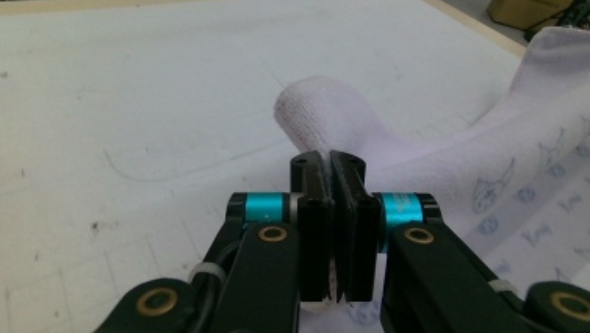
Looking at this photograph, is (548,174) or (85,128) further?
(548,174)

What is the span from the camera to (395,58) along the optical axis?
363 mm

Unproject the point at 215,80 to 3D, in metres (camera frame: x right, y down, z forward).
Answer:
(-0.066, -0.071, 0.278)

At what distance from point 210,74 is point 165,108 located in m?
0.057

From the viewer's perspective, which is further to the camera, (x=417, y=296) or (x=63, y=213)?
(x=63, y=213)

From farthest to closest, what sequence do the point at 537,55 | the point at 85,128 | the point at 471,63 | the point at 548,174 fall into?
the point at 471,63 → the point at 537,55 → the point at 548,174 → the point at 85,128

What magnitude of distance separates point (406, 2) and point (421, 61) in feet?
0.574

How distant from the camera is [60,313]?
14.5cm

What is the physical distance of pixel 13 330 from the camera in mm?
137

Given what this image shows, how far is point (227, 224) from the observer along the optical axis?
8.3cm

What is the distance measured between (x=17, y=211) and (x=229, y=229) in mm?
155

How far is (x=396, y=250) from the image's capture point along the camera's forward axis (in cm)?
7.0

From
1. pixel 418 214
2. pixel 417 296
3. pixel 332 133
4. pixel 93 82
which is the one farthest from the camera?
pixel 93 82

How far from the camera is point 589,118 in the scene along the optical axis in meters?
0.229

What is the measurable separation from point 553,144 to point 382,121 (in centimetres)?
11.5

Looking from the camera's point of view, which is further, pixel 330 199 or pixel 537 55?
pixel 537 55

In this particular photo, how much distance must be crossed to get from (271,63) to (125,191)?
7.00 inches

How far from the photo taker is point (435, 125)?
291 mm

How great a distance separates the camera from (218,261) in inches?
2.80

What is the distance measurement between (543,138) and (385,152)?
10.4 cm

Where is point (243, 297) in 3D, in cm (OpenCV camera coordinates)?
(-0.8, 2.1, 5.5)

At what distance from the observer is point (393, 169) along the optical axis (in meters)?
0.178

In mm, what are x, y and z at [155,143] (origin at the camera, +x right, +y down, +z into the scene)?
(-91, -15, 220)
